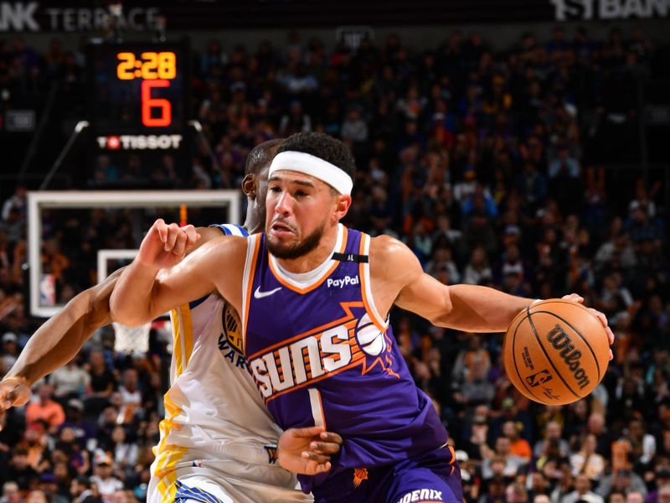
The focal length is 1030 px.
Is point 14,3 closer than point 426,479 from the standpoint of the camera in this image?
No

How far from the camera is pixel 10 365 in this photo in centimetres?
1179

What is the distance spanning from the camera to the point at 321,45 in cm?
1812

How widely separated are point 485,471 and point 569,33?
417 inches

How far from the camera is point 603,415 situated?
11820 mm

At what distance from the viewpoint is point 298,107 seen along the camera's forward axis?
1670 cm

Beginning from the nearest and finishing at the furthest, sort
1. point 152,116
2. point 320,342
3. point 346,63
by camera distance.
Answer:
point 320,342 < point 152,116 < point 346,63

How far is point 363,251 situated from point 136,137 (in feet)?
18.2

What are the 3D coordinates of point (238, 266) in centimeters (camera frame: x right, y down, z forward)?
(-36, 5, 381)

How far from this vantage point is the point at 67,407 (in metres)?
11.6

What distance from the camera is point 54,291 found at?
982cm

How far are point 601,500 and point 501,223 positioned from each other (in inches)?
212

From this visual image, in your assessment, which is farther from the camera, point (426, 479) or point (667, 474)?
point (667, 474)

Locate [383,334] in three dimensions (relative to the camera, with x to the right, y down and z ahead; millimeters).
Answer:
(185, 311, 3885)

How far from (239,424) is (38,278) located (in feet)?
19.7

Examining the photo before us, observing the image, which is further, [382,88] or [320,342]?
[382,88]

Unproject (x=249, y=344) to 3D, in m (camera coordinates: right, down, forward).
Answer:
(-0.31, 0.34, 3.79)

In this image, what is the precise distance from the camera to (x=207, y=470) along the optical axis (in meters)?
3.96

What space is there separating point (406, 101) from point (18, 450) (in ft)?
29.2

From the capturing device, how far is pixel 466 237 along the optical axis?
1436 centimetres

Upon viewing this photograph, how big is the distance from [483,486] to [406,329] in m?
2.81

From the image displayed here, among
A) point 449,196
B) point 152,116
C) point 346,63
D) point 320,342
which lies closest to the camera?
point 320,342

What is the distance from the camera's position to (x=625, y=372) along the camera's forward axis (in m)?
12.5
